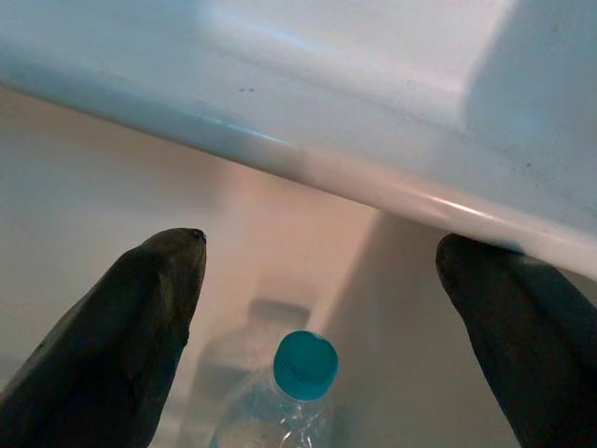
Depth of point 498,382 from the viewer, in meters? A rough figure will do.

approximately 0.07 meters

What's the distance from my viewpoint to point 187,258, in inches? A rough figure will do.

approximately 3 inches

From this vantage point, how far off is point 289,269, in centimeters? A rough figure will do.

approximately 18 centimeters

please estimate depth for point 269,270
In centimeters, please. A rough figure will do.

approximately 18 centimeters

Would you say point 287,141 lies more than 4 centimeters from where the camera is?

yes

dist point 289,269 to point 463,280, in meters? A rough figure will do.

approximately 0.11 meters

